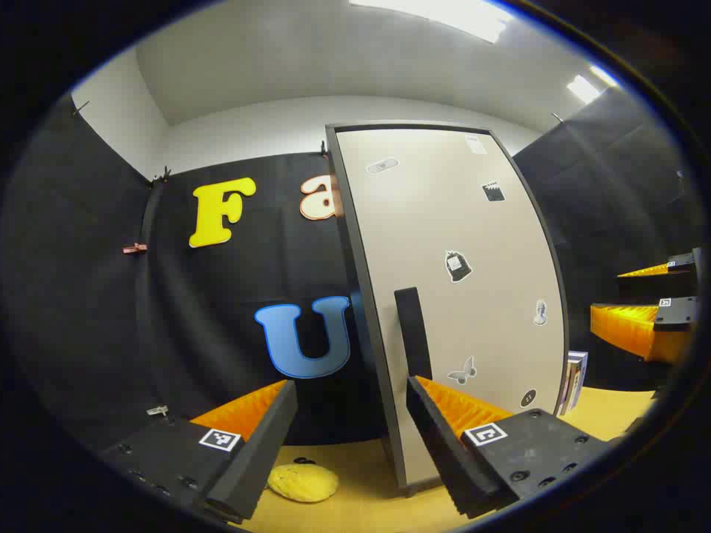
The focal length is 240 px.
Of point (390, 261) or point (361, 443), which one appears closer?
point (390, 261)

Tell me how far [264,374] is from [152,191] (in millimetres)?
1084

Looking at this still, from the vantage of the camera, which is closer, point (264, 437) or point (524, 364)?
point (264, 437)

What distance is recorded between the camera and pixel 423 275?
34.0cm

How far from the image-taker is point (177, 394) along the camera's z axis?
578 millimetres

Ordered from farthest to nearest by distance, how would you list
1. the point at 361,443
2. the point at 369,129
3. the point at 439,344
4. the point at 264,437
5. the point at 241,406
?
the point at 361,443
the point at 369,129
the point at 439,344
the point at 241,406
the point at 264,437

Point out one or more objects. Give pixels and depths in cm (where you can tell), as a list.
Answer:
- wooden table (362, 506)
- round yellow coaster (302, 481)
- dark vertical handle (414, 333): 31.2 cm

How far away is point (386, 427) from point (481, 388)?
0.575 feet

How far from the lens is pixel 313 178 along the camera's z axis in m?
0.973

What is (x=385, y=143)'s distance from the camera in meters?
0.405

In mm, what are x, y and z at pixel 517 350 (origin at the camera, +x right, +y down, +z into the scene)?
(294, 170, 329)

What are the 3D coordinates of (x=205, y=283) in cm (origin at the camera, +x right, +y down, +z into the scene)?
(-54.8, 6.9, 74.3)

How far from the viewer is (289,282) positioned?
0.812m

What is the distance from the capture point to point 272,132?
108.5cm

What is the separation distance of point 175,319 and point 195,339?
4.70 inches

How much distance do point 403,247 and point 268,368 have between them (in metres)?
0.671

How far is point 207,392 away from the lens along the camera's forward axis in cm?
62.7

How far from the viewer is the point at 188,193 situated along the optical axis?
831 mm
